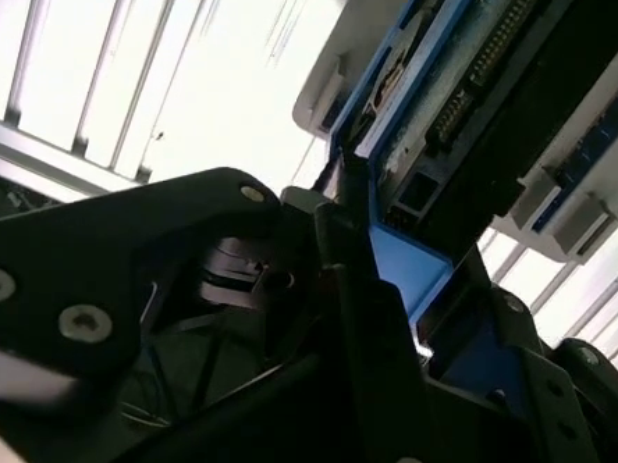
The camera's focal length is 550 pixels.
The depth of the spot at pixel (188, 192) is 4 inches.
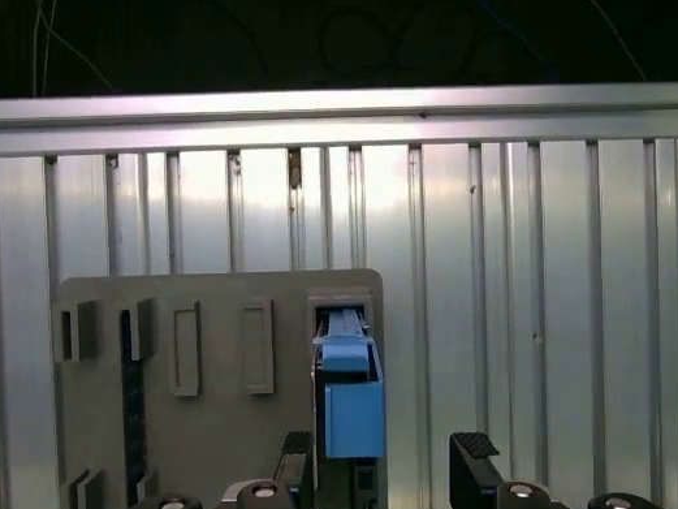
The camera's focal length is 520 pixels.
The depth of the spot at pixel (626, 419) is 13 inches.
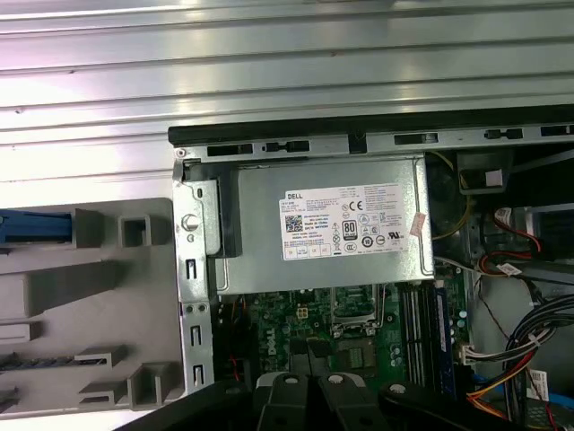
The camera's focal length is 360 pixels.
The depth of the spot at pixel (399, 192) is 9 inches.
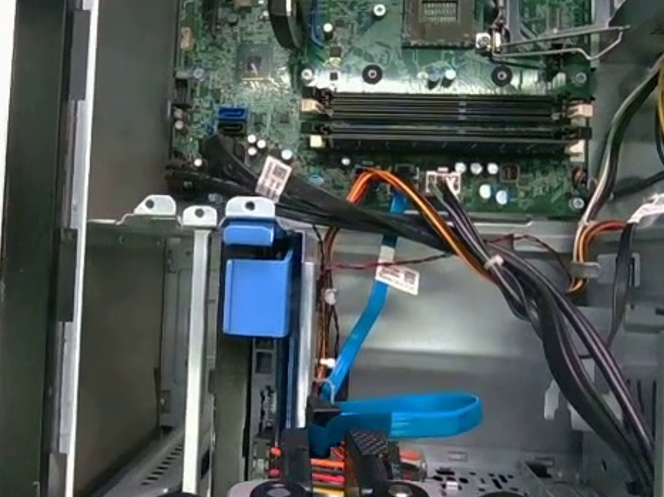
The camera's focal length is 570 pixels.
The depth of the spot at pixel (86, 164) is 7 inches.
